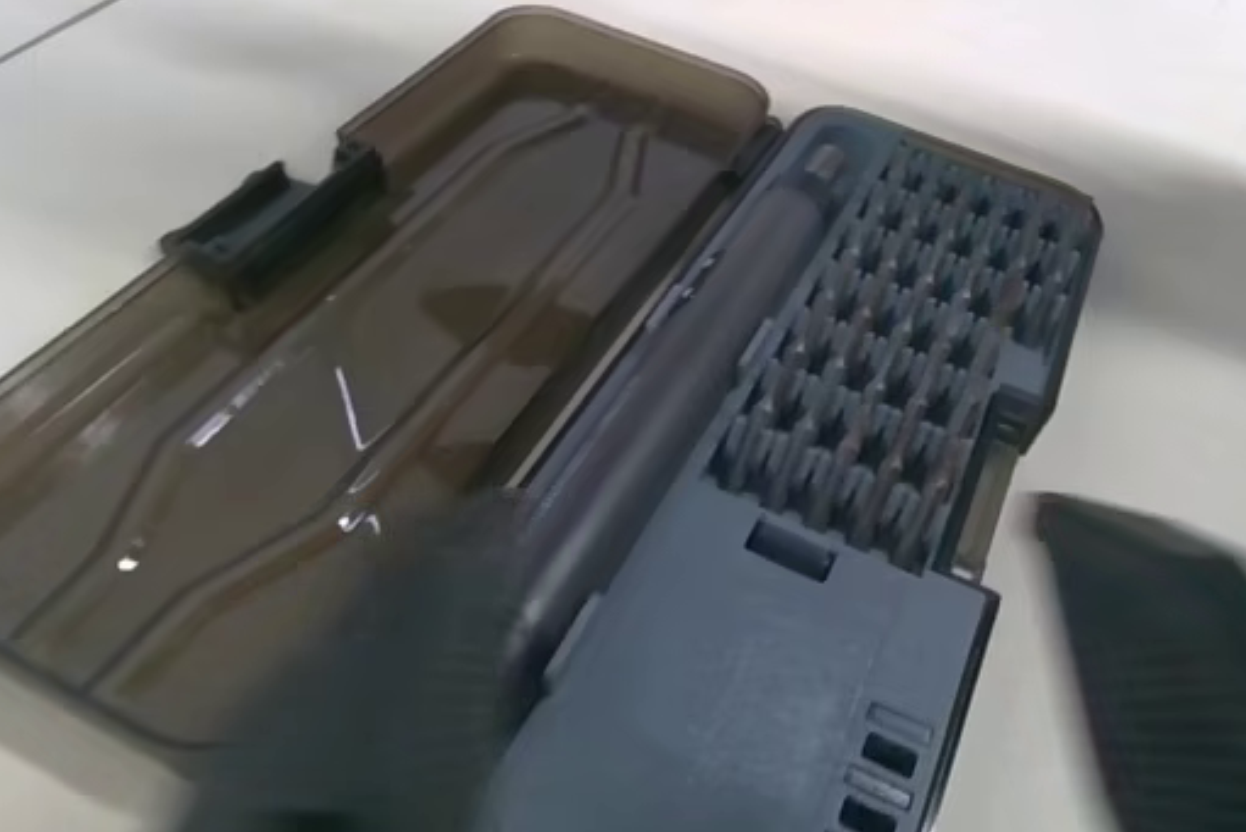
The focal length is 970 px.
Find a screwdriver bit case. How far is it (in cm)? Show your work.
Location: (820, 315)
Edges: (67, 336), (986, 640)
Size in pixels = √((986 - 67)² + (640 - 336)²) = 968 px
True size ≈ 16.6 cm
Depth = focal length · true size / size in pixels = 970 · 16.6 / 968 = 16.6 cm
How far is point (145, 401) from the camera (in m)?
0.174
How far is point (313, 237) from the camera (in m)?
0.201
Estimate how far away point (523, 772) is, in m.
0.125
